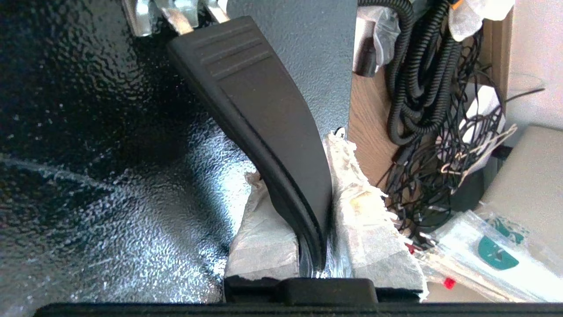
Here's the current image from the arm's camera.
The z-distance from the camera to pixel (506,38) is 59.8 centimetres.
Relative to the camera, pixel (548,296) sits at a depth of 62.0 centimetres.
In this image, the depth of pixel (410,217) is roughly 84.8 centimetres.
